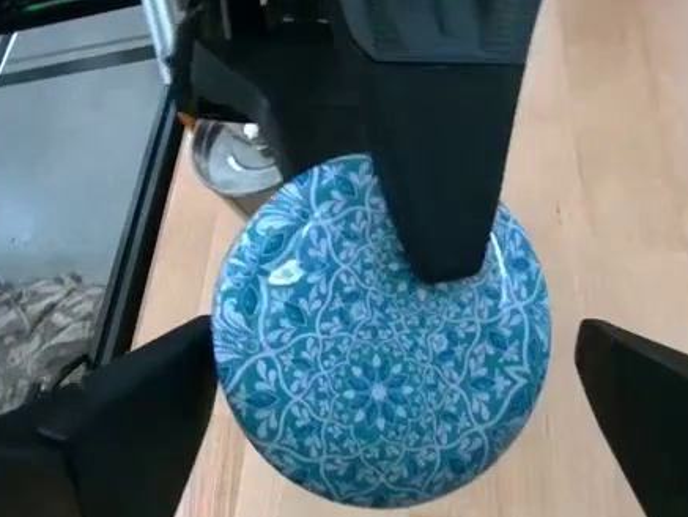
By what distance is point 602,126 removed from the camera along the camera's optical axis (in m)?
0.30

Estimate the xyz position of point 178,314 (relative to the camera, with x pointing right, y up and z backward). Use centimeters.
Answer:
(-10.8, -3.7, -33.7)

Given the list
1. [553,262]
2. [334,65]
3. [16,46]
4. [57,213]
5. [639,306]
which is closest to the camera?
[334,65]

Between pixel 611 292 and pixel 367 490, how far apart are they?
216 mm

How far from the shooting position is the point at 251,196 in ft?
0.82

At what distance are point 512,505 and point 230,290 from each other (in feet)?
0.68

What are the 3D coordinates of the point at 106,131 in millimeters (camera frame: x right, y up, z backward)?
(-770, 411, -1668)

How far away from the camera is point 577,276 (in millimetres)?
268

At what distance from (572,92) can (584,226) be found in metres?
0.09

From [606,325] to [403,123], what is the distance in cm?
6.0

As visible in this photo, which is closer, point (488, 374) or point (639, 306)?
point (488, 374)

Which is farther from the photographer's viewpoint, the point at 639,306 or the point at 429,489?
the point at 639,306

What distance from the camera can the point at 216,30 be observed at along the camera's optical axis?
14.7 centimetres

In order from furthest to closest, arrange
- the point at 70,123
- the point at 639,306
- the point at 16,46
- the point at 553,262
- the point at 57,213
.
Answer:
the point at 16,46 > the point at 70,123 > the point at 57,213 > the point at 553,262 > the point at 639,306

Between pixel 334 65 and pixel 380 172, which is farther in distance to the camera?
pixel 334 65

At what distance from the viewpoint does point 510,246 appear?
94 millimetres

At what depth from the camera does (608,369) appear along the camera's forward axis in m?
0.09

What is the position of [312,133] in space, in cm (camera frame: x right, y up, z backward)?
(-0.7, 3.0, -12.3)

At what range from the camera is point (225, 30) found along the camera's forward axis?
0.472 ft

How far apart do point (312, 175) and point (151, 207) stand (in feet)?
1.05

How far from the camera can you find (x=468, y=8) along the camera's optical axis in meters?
0.07

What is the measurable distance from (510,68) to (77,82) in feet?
6.83

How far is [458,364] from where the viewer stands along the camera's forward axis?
0.300 ft
